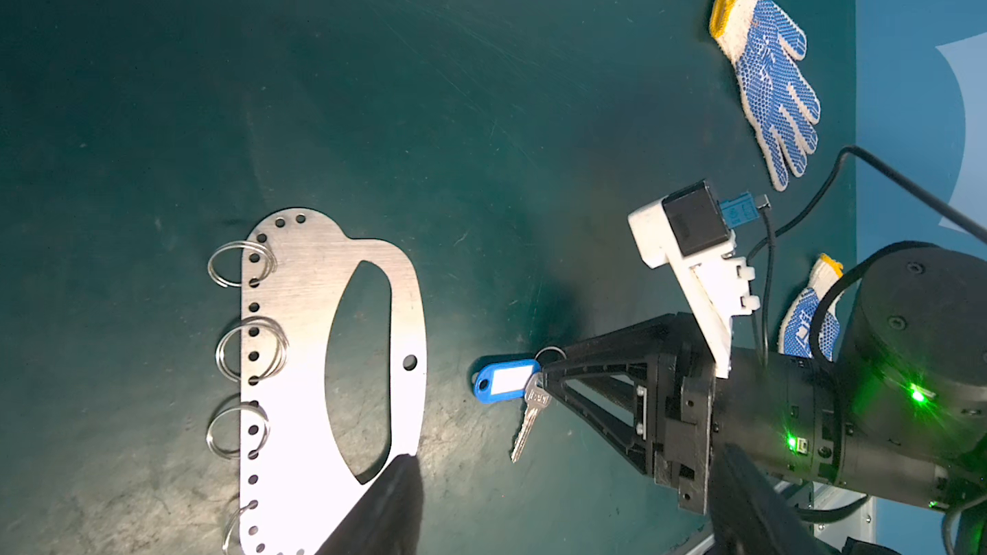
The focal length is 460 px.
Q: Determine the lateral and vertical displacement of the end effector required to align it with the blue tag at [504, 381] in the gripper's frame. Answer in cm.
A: left 3 / down 12
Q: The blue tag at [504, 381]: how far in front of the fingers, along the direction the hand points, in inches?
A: 6
